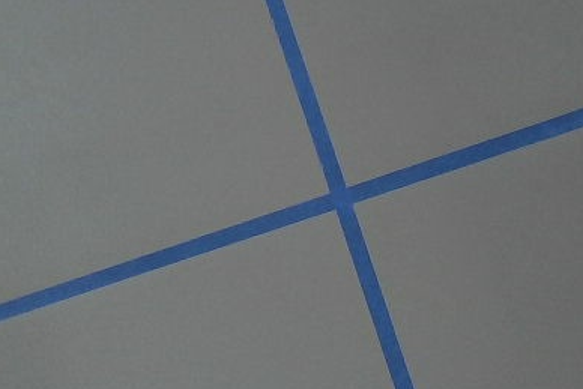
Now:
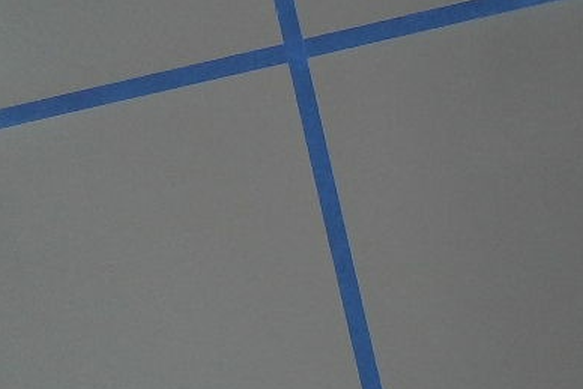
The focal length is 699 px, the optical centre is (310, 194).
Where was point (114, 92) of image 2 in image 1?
[186, 250]
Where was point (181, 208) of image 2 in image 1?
[252, 349]
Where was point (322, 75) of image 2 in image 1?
[368, 218]
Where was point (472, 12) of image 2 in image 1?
[502, 147]
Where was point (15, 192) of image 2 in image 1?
[108, 346]
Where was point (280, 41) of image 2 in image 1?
[326, 191]
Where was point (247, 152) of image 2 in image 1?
[306, 294]
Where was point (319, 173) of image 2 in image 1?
[374, 308]
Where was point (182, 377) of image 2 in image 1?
out of view
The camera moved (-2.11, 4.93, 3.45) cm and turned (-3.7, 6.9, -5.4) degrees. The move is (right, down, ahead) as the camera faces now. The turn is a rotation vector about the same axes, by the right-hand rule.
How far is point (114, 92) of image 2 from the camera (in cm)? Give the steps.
In image 1: (186, 250)
Lens distortion: small
Corrected for the turn = (186, 250) rotated by (3.7, -6.9, 5.4) degrees = (95, 189)
Shift in y = 189 - 92 = 97 px
Pixels from centre = 189 - 194 = -5 px
Depth = (focal length * move down - pixels from centre * move ahead) / shift = (699 * 4.93 - (-5) * 3.45) / 97 = (3446.07 - (-17.25)) / 97 = 3463.32 / 97 = 35.7 cm
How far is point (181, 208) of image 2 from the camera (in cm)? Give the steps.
In image 1: (252, 349)
Lens distortion: small
Corrected for the turn = (252, 349) rotated by (3.7, -6.9, 5.4) degrees = (155, 295)
Shift in y = 295 - 208 = 87 px
Pixels from centre = 295 - 194 = 101 px
Depth = (focal length * move down - pixels from centre * move ahead) / shift = (699 * 4.93 - 101 * 3.45) / 87 = (3446.07 - 348.45) / 87 = 3097.62 / 87 = 35.6 cm
